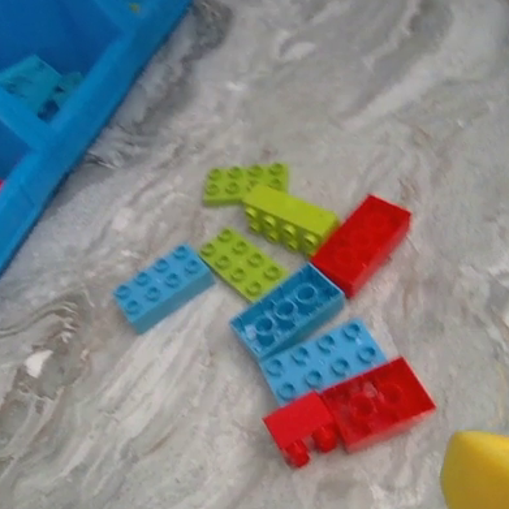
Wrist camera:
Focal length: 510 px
Direction to move the gripper sideways, toward the red lego at (374,229): right.
Moving the red lego at (374,229) over to the lime green brick at (241,264) requires a horizontal shift in the frame to the left.
